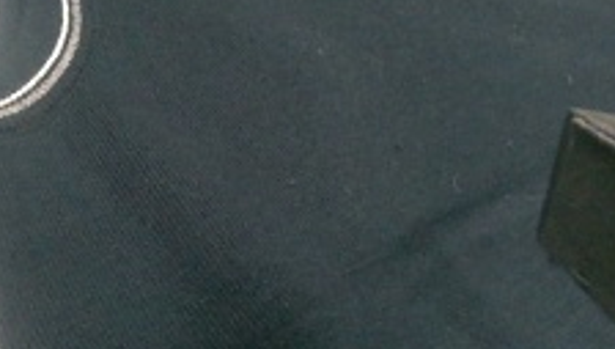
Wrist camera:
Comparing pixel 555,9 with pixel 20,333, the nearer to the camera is pixel 20,333.
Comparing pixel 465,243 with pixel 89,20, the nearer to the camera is pixel 465,243.
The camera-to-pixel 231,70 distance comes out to 21.7 cm.
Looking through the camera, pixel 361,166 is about 19.7 cm away.
